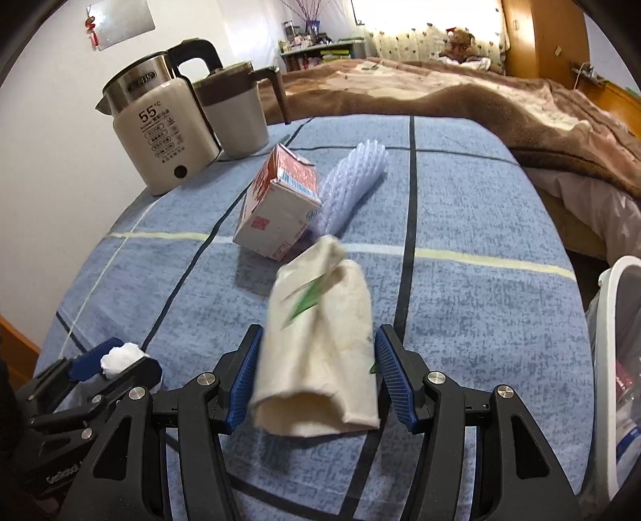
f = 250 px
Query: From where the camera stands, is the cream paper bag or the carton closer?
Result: the cream paper bag
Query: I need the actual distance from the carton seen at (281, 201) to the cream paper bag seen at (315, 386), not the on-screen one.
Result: ~0.094 m
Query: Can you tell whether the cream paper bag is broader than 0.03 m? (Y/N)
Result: Y
